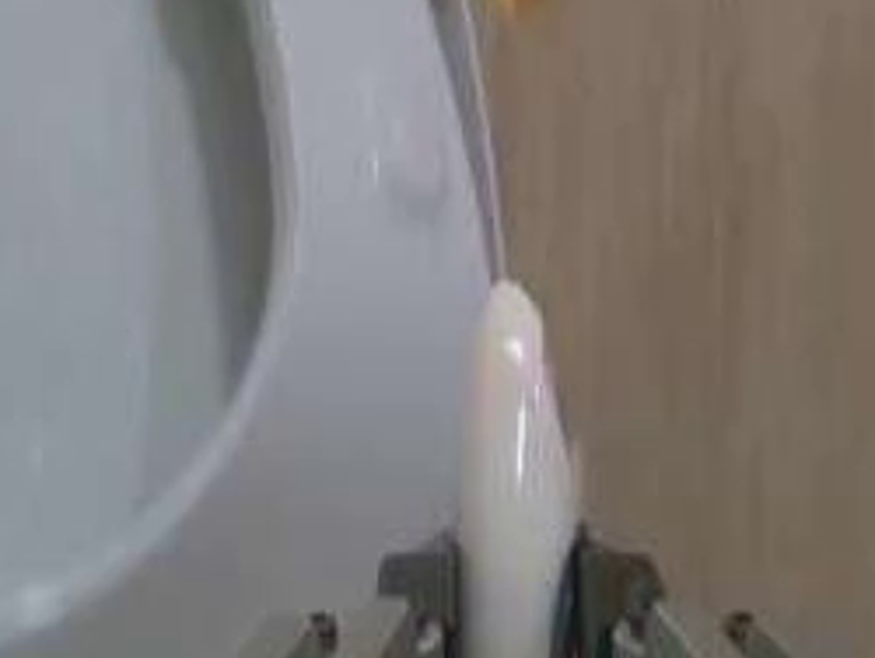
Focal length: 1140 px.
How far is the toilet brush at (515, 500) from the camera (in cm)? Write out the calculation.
Real size ≈ 2.2 cm
Endpoints: (460, 500), (579, 500)
Apparent size = 579 - 460 = 119 px
Distance = focal length · real size / apparent size = 1140 · 2.2 / 119 = 21.1 cm
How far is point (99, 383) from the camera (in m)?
0.366
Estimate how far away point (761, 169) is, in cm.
68.7
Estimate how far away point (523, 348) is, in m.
0.214
